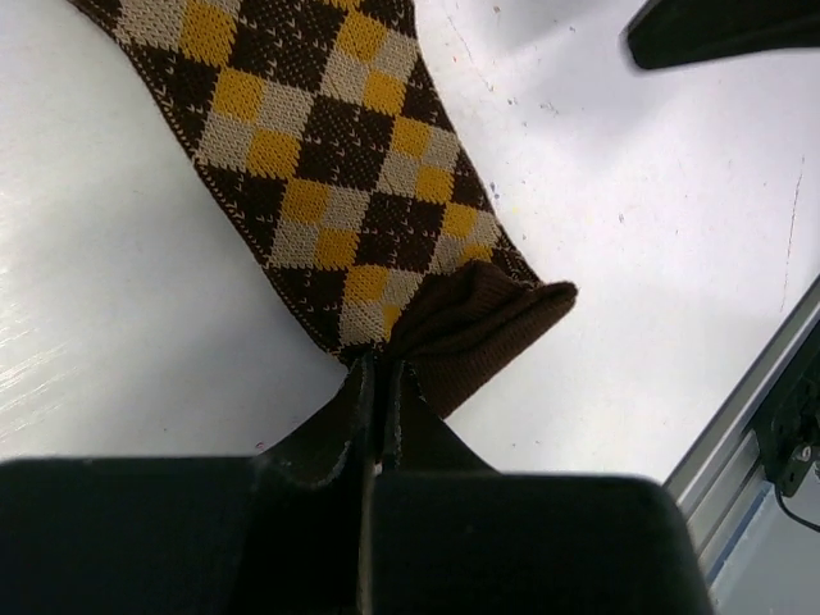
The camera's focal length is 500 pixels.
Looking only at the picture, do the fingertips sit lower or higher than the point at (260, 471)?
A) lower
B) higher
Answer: B
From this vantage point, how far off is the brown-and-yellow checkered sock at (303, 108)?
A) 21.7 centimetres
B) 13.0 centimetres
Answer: B
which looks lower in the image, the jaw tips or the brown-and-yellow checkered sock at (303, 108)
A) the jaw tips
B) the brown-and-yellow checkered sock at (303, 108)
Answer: A
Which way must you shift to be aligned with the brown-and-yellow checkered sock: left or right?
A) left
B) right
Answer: A
